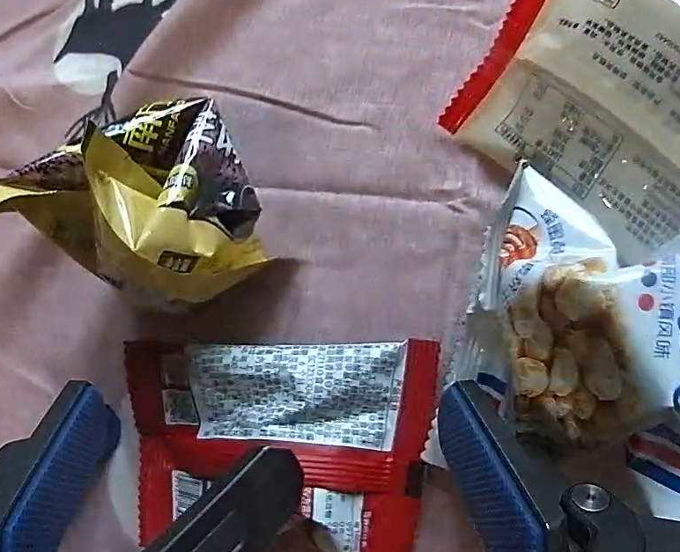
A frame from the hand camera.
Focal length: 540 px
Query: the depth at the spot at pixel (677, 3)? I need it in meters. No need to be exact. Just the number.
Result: 0.10
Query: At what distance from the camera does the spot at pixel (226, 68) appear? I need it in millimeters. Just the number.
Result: 172
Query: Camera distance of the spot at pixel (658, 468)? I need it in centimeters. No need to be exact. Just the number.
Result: 10
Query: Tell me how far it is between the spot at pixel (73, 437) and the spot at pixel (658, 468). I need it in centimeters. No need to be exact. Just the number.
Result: 12
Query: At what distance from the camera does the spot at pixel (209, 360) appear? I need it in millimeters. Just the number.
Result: 136
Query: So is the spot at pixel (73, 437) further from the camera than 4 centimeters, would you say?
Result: Yes
